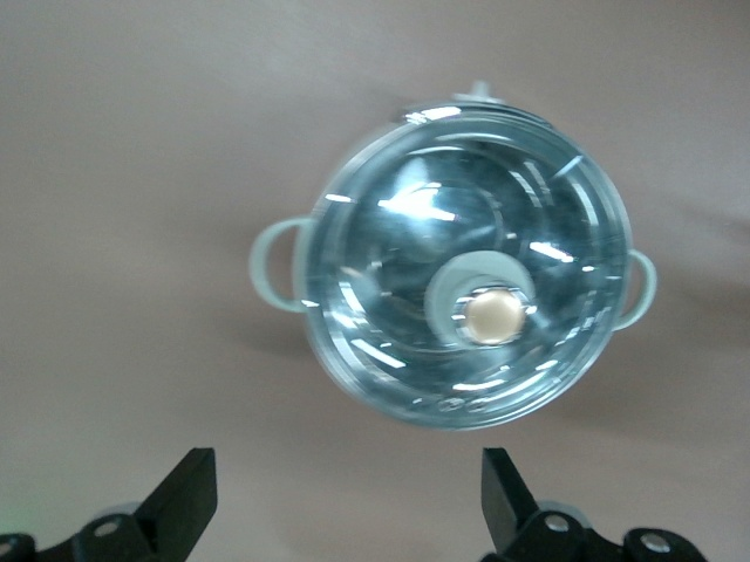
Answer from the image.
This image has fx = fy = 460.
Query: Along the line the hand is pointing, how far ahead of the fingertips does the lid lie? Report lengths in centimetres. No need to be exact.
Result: 13 cm
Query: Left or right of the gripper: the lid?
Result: right
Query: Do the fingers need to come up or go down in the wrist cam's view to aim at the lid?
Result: up
